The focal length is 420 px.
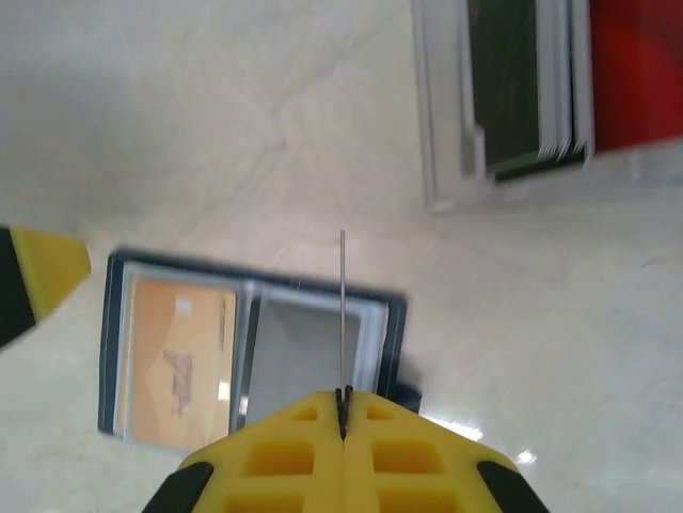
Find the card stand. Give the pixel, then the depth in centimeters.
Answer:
[512,107], 14.2 centimeters

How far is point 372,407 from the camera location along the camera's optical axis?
0.081 m

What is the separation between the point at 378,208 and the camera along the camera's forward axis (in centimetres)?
20.0

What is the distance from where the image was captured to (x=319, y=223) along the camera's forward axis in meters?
0.206

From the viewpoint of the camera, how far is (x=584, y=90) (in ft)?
0.419

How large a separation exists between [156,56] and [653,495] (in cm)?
31.7

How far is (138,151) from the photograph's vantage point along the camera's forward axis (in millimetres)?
221

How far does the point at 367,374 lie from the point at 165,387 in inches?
4.19

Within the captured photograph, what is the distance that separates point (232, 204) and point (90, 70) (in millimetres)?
109

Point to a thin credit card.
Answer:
(342,310)

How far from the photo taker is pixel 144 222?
22.4 cm

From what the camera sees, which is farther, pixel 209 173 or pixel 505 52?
pixel 209 173

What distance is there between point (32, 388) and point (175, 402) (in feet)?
0.327

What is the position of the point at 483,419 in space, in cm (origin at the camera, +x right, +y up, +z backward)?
(7.0, -7.7, -19.8)

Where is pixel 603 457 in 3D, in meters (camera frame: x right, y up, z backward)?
(0.122, -0.091, -0.189)

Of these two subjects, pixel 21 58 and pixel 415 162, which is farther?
pixel 21 58

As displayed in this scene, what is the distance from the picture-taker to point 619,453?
188 mm

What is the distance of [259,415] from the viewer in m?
0.208

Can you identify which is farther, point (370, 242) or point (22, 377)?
point (22, 377)
